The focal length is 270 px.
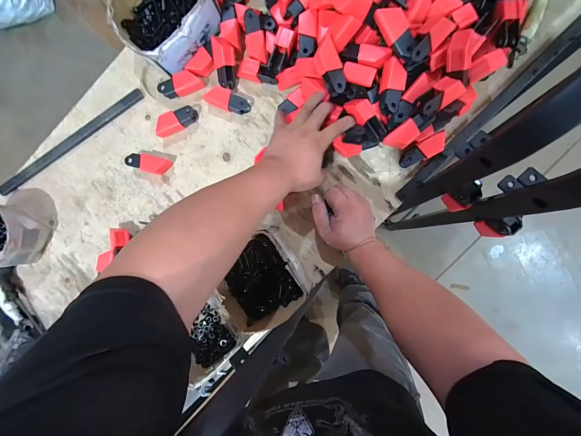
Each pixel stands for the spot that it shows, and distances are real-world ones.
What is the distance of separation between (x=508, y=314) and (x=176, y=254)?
157.8 centimetres

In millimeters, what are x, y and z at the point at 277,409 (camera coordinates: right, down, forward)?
(-18, 252, 353)

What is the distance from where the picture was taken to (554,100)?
0.683 ft

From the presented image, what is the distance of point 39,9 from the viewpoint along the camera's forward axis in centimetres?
145.4

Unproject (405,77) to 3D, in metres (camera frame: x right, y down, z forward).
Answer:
(0.190, -0.234, 0.446)

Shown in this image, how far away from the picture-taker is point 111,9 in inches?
18.77

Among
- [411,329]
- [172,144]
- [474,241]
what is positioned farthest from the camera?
[474,241]

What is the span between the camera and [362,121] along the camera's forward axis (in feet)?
1.49

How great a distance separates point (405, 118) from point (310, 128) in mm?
166

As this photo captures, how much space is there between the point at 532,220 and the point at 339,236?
1445mm

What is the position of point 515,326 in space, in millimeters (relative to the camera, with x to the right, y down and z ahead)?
(1050, 505, 1256)

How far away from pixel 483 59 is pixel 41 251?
91.3 centimetres

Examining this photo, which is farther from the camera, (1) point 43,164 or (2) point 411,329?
(1) point 43,164

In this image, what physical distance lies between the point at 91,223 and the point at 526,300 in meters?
1.77

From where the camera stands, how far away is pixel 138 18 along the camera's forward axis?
20.44 inches

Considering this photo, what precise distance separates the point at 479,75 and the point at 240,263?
528 mm

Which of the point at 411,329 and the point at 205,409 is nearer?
the point at 205,409

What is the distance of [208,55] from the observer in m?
0.52

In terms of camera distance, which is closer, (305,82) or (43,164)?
(305,82)

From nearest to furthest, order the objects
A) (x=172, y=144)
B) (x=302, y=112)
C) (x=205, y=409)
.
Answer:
(x=205, y=409)
(x=302, y=112)
(x=172, y=144)

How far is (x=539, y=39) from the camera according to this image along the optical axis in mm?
493

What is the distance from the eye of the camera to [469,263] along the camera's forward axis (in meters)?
1.23

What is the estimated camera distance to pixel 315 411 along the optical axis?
0.34 meters
